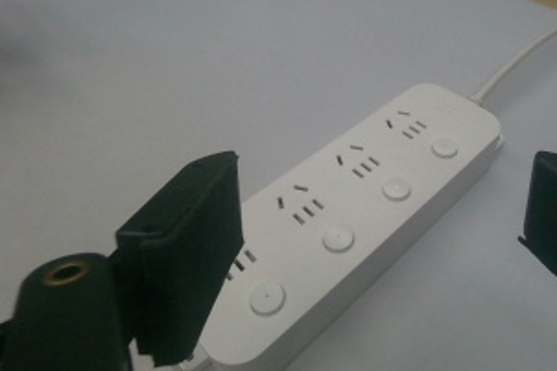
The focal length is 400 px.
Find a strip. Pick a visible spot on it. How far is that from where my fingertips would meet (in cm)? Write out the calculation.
Where the fingertips would meet: at (370, 172), depth ≈ 11.2 cm
Strip: at (364, 192), depth ≈ 21.0 cm
Ahead = object depth − fingertip depth = 21.0 − 11.2 = 9.8 cm
Right of the fingertips ≈ 0.5 cm
Down from the fingertips ≈ 1.6 cm
Total distance = √(ahead² + right² + down²) = √(9.8² + 0.5² + 1.6²) = 9.9 cm
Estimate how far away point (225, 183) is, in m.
0.086
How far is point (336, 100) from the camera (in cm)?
31.1
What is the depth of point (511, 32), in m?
0.369
